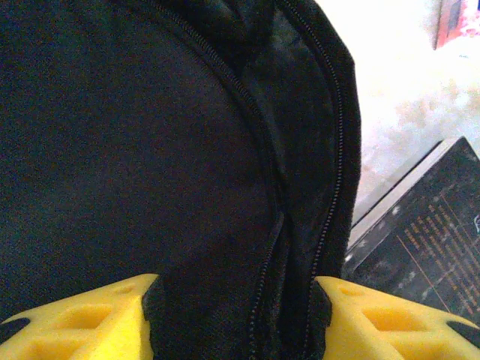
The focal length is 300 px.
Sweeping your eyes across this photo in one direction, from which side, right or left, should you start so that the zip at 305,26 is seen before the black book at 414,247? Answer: left
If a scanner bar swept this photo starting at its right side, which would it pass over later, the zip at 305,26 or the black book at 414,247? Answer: the zip
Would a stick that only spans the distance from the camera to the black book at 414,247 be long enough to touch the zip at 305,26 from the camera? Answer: yes
